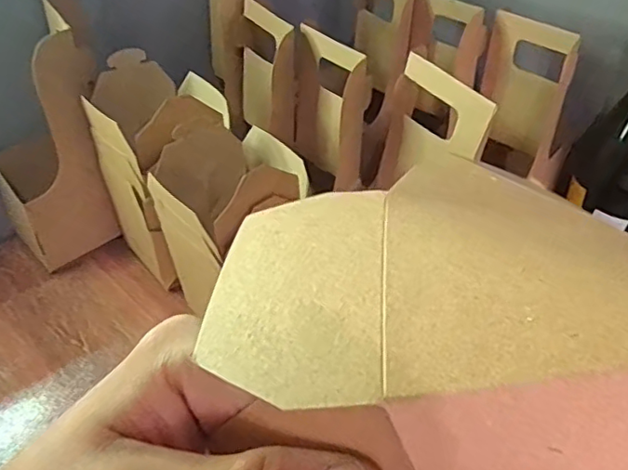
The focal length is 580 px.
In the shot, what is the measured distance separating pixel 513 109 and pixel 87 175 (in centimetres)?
43.1

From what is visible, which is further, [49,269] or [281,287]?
[49,269]

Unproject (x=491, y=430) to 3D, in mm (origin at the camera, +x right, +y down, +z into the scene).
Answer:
(34, 37, 111)

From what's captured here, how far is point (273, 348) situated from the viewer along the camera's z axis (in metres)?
0.13

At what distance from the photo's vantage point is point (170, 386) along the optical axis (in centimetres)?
14.2

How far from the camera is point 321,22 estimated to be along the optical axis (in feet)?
2.87

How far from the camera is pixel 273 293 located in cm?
14.5

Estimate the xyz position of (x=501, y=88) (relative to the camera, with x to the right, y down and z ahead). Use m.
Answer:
(0.194, -0.151, 0.600)

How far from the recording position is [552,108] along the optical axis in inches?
22.02

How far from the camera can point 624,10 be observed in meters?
0.60

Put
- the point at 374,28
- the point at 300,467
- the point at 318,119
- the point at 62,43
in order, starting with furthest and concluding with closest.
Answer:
the point at 374,28 > the point at 318,119 > the point at 62,43 > the point at 300,467

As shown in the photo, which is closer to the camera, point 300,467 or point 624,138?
point 300,467

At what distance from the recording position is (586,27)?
625 millimetres

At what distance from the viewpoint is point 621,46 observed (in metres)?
0.61

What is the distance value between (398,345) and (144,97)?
0.48 m

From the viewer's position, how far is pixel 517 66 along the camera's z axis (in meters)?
0.58

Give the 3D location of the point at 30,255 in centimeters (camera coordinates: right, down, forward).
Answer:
(-28.0, 2.1, 57.7)

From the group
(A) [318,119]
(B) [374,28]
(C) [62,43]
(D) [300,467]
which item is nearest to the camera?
(D) [300,467]

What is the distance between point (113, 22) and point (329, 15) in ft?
1.12

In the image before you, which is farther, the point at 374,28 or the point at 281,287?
the point at 374,28

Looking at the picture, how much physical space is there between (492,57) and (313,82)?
0.645 ft

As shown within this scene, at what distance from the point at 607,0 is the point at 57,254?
2.025 feet

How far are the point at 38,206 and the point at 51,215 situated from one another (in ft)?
0.05
